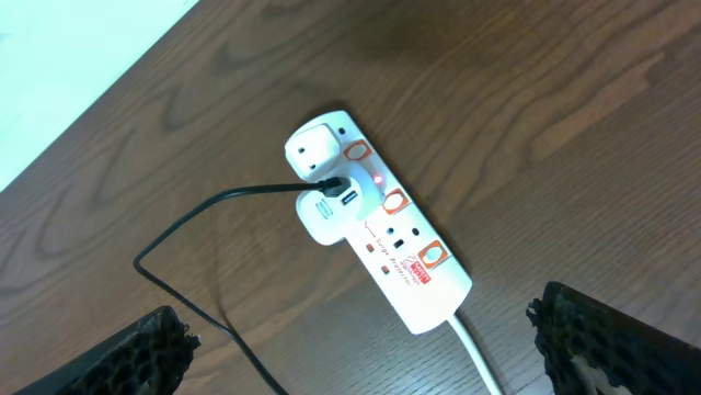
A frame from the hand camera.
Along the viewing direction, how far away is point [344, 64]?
345 mm.
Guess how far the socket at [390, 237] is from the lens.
298 mm.
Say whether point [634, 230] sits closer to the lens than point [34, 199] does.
Yes.
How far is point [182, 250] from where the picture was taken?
384 mm.
